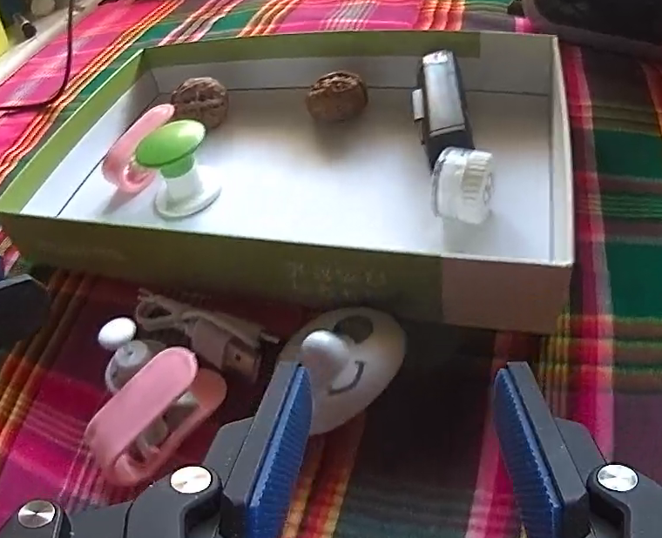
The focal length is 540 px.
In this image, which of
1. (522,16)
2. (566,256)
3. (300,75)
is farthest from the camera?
(522,16)

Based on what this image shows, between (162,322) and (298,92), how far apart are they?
0.512 feet

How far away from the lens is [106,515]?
0.254 ft

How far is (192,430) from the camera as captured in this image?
16.1 cm

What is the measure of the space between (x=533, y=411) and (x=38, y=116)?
0.39m

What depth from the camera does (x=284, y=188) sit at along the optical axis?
23.5 cm

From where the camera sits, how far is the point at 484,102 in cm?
25.1

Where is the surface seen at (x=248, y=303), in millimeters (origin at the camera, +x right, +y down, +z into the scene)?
(-31, 13, 197)

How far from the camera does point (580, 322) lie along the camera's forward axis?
0.17m

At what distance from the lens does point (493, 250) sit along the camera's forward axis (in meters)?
0.19

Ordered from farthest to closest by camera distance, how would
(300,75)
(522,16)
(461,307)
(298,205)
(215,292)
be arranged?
(522,16)
(300,75)
(298,205)
(215,292)
(461,307)

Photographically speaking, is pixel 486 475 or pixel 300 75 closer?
pixel 486 475

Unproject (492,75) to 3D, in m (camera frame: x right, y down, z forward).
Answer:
(0.079, -0.097, 0.247)

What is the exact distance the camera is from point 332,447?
0.16 m

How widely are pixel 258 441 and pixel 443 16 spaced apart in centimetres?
32.3

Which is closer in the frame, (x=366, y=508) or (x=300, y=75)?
(x=366, y=508)

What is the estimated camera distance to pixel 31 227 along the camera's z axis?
207 millimetres

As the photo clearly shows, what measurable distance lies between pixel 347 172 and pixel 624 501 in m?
0.19

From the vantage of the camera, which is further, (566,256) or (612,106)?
(612,106)

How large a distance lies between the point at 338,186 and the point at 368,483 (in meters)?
0.13

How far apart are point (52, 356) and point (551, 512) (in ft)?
0.65

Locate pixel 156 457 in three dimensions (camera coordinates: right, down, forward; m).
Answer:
(-0.056, 0.059, 0.157)

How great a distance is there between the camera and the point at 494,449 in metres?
0.15
